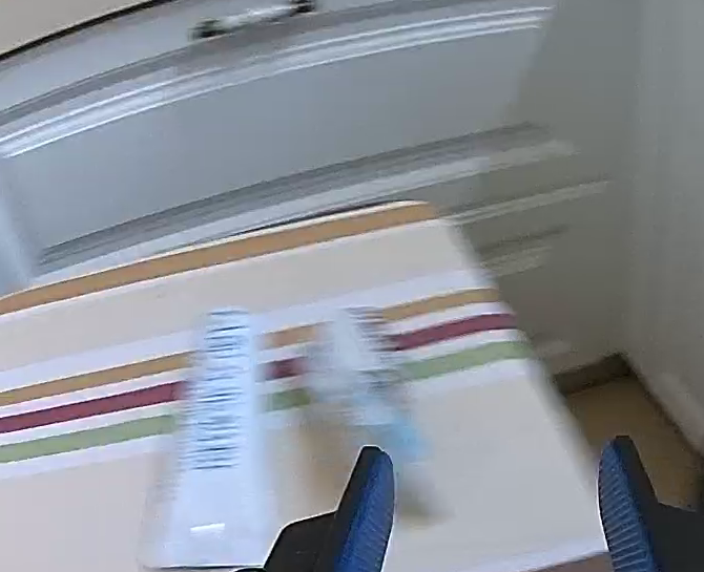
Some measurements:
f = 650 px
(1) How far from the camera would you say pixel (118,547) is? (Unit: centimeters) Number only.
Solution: 21.4
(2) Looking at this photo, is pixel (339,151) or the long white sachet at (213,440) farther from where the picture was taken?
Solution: pixel (339,151)
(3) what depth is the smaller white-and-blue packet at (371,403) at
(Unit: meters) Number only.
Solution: 0.199
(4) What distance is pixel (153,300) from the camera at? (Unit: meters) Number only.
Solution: 0.348
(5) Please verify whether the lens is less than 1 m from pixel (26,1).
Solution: Yes.
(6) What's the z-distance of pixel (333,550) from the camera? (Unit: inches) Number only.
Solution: 3.5
